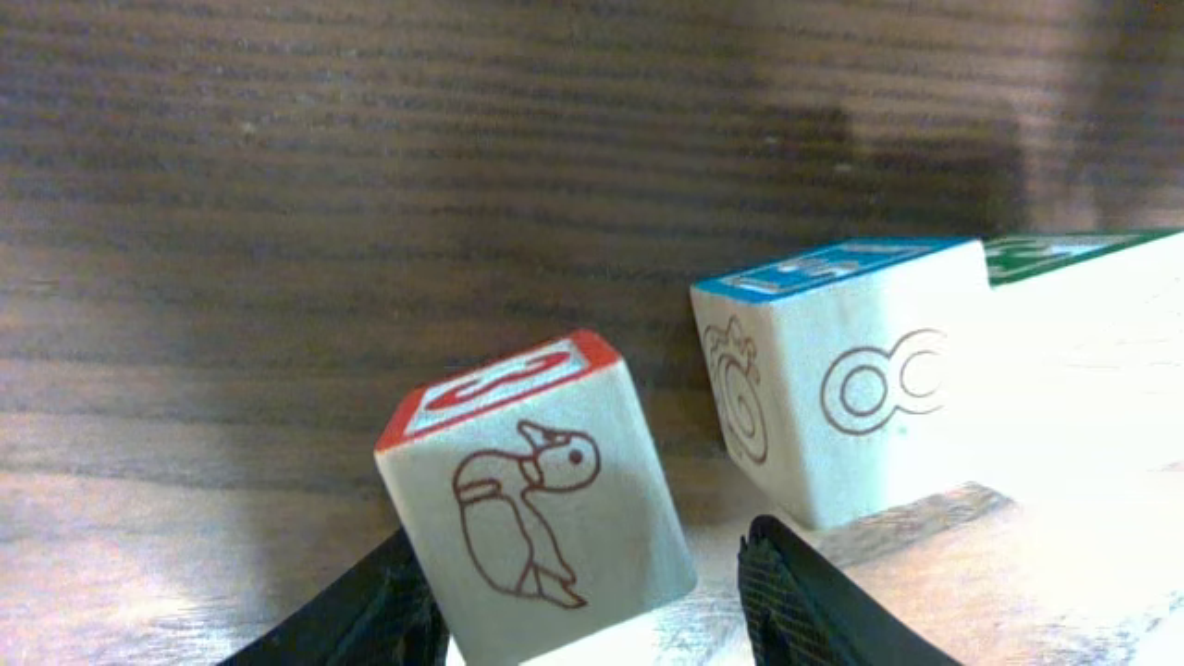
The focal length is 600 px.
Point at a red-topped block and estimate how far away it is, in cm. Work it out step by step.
Pixel: (539, 489)
Opposite edges: (411, 547), (657, 458)
Size in the image = √((657 - 411)² + (547 - 458)²) = 262 px
True size ≈ 2.9 cm
Distance = focal length × true size / size in the image = 600 × 2.9 / 262 = 6.6 cm
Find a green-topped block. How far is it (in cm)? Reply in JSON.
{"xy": [1092, 354], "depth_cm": 8.0}
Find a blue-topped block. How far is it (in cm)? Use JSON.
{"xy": [842, 380], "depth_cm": 7.3}
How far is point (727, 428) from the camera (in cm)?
9.8
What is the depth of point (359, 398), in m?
0.09
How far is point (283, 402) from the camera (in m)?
0.09
